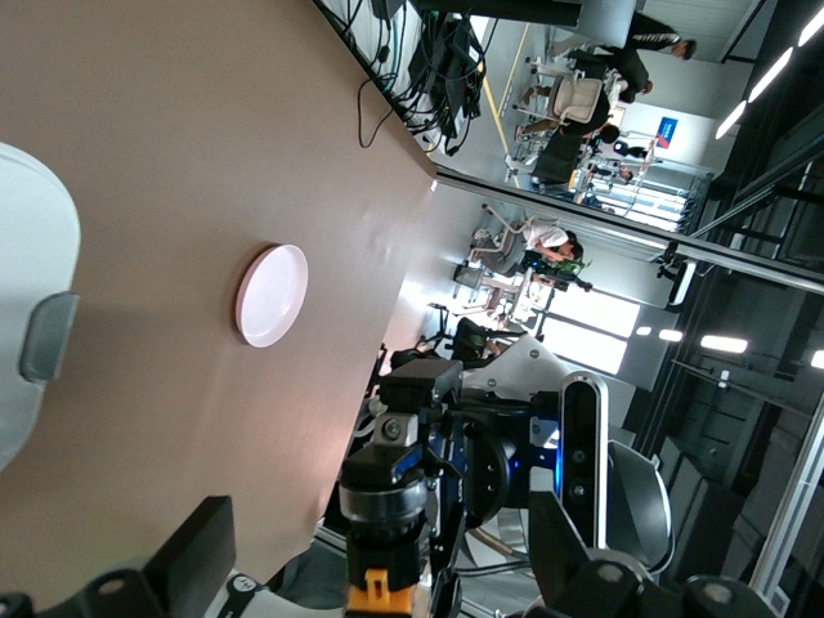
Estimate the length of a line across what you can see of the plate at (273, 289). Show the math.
Physical size ≈ 18.4 cm
Opposite edges: (254, 346), (288, 244)
Apparent size = √((288 − 254)² + (346 − 244)²) = 108 px
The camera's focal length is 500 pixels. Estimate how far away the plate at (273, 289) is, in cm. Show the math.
Distance = focal length × physical size ÷ apparent size = 500 × 18.4 ÷ 108 = 85.2 cm
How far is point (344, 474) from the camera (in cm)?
20.6
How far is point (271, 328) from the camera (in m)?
0.90
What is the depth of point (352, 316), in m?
1.25
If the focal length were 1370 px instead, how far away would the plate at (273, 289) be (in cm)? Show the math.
Distance = focal length × physical size ÷ apparent size = 1370 × 18.4 ÷ 108 = 233.4 cm
